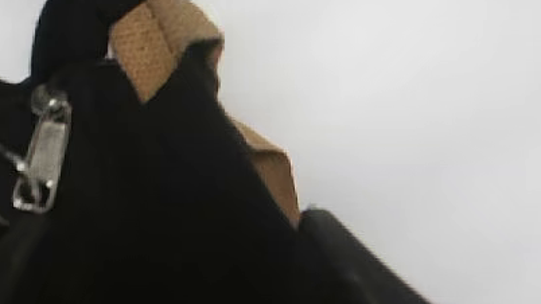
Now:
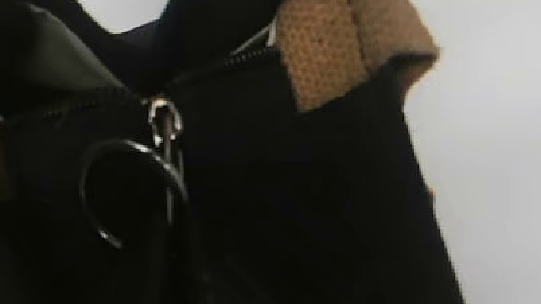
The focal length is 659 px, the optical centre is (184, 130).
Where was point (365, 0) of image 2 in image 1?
[163, 12]
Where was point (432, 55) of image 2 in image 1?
[219, 39]
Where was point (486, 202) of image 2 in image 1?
[355, 158]
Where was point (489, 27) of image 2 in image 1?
[320, 19]
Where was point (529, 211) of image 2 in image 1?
[390, 157]
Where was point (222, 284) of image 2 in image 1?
on the gripper
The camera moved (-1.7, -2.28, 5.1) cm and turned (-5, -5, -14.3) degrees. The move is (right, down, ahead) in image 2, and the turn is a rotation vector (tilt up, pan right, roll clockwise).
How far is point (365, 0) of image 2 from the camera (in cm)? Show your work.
In image 1: (163, 12)
Lens distortion: small
With the camera's turn undone = (163, 12) rotated by (5, 5, 14.3) degrees = (258, -43)
Shift in x = 258 - 365 = -107 px
Pixels from centre = 258 - 184 = 74 px
Depth = (focal length × move right - pixels from centre × move ahead) / shift = (659 × (-1.7) - 74 × 5.1) / (-107) = (-1120.3 - 377.4) / (-107) = -1497.7 / (-107) = 14.0 cm
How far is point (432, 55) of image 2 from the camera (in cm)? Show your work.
In image 1: (219, 39)
Lens distortion: small
With the camera's turn undone = (219, 39) rotated by (5, 5, 14.3) degrees = (307, -2)
Shift in x = 307 - 432 = -125 px
Pixels from centre = 307 - 184 = 123 px
Depth = (focal length × move right - pixels from centre × move ahead) / shift = (659 × (-1.7) - 123 × 5.1) / (-125) = (-1120.3 - 627.3) / (-125) = -1747.6 / (-125) = 14.0 cm
